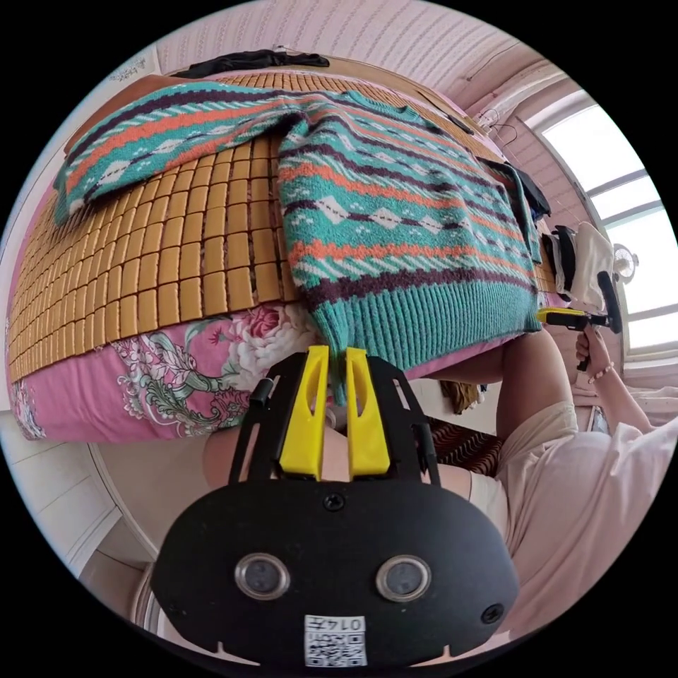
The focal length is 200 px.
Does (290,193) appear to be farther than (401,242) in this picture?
No

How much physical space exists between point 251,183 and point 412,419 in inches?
9.50

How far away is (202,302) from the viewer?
0.13 meters

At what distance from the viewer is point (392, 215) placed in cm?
17.1

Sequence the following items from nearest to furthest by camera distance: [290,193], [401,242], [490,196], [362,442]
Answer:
[362,442] < [290,193] < [401,242] < [490,196]

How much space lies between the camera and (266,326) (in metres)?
0.15

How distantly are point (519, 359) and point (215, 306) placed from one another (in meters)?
0.55

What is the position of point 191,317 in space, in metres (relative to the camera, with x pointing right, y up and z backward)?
(-0.120, 0.023, -0.130)

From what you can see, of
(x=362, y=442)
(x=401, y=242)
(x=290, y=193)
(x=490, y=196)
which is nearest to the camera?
(x=362, y=442)

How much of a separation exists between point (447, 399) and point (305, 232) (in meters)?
0.88

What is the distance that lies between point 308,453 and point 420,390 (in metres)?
0.77

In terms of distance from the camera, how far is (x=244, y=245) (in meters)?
0.14

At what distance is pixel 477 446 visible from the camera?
0.991ft

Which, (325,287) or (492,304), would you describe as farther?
(492,304)

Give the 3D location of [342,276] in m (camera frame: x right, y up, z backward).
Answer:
(0.000, 0.056, -0.155)

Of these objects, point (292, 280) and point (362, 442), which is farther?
point (292, 280)

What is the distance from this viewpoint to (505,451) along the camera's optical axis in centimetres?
26.2

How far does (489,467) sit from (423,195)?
43.2 cm

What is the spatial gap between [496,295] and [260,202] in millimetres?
290

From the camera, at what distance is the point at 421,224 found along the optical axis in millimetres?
182

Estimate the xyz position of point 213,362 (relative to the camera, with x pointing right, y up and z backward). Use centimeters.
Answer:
(-10.0, -1.3, -13.6)

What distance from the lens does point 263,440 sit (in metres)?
0.07

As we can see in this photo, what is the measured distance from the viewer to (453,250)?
18.7cm
